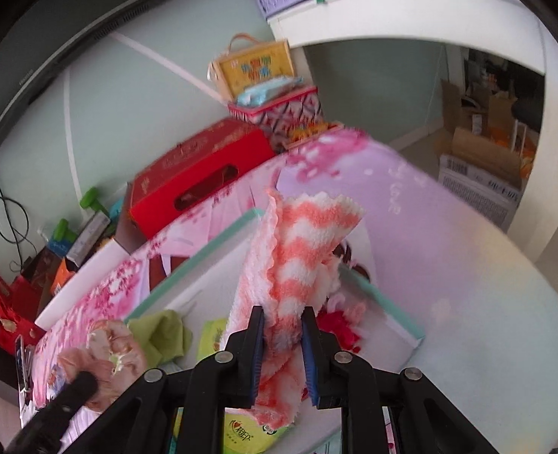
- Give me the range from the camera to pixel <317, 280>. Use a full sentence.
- The camera is separated from pixel <317, 280> by 117 millimetres.
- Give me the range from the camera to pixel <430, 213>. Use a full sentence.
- The camera is separated from pixel <430, 213> by 223 millimetres.
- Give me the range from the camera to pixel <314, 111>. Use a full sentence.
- The camera is separated from pixel <314, 111> by 555 millimetres.
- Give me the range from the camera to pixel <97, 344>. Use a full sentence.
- The camera is separated from pixel <97, 344> by 116 millimetres.
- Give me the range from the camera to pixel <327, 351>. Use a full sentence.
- The camera is separated from pixel <327, 351> by 77 millimetres.
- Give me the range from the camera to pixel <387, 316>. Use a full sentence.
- The camera is separated from pixel <387, 316> by 158 millimetres.
